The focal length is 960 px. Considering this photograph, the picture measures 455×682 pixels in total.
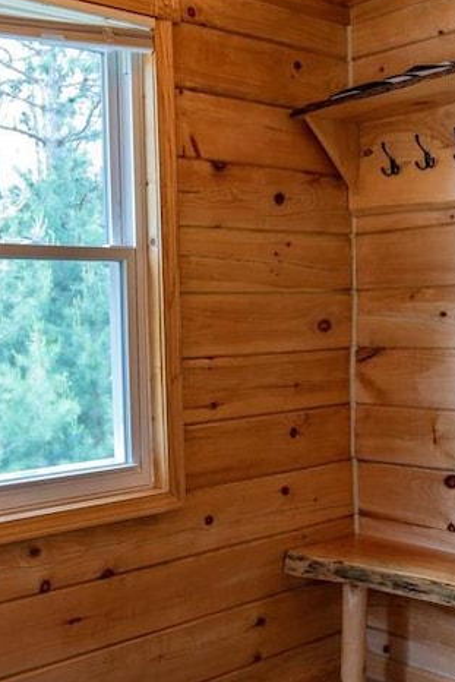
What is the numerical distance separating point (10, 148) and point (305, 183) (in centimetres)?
106

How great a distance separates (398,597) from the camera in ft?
10.7

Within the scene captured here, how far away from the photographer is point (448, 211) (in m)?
3.04

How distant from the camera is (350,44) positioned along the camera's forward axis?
3313 mm

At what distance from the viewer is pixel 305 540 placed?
3153mm

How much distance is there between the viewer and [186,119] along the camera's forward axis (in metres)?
2.82

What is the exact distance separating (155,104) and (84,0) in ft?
1.10

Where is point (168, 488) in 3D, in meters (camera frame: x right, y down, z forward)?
(-0.17, 0.42, 2.75)

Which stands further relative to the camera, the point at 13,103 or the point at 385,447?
the point at 385,447

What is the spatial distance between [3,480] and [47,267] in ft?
1.88

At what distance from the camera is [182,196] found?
280cm

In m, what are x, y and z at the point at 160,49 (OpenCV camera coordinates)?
(-0.19, -0.82, 2.73)

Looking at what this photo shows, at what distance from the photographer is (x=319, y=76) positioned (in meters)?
3.22

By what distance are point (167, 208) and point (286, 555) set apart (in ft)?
3.82

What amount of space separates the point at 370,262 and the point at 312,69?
26.3 inches

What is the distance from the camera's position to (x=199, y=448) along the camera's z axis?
285 centimetres

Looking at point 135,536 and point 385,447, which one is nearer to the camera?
point 135,536

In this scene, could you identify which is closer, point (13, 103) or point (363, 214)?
point (13, 103)

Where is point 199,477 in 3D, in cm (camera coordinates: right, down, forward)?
(-8, 41, 285)

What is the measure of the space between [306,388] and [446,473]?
0.52m

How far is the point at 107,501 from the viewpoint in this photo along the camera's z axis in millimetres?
2620
